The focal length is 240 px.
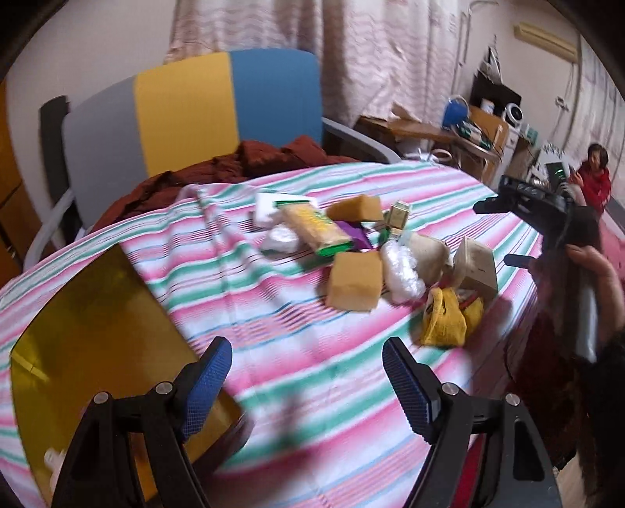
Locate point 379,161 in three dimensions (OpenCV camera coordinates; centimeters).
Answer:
(23.5, -36.3, 69.8)

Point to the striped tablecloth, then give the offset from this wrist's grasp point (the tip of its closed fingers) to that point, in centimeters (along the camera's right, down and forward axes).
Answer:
(274, 313), offset (-3.4, 0.7, 11.7)

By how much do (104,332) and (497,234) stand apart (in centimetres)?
70.4

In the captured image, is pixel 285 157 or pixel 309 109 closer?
pixel 285 157

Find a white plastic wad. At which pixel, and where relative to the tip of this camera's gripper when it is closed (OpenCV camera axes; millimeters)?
(402, 274), offset (107, -33, 123)

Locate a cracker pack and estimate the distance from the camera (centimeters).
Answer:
[316,231], 28.3 centimeters

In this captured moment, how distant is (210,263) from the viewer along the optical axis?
0.294 m

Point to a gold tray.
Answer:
[90, 328]

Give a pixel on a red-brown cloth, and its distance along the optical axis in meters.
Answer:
(234,168), 0.669 meters

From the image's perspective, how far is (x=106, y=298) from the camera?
0.246m

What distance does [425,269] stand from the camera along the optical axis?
0.267m

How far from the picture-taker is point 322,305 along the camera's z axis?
261 mm

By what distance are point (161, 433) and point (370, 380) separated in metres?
0.190

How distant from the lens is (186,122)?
67.9 cm

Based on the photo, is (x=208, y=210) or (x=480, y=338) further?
(x=208, y=210)

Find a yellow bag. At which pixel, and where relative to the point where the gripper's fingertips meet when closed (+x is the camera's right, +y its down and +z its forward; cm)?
(445, 321), offset (13.9, 1.3, 7.7)

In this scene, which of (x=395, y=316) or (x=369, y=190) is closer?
(x=395, y=316)

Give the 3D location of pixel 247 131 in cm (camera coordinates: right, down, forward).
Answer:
(-23.1, -54.8, 79.9)

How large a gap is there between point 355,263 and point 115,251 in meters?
0.307

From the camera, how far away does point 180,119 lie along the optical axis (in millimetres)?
662

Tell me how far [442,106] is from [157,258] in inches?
74.14

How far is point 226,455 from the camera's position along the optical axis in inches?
5.44

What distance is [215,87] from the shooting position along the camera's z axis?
25.57 inches
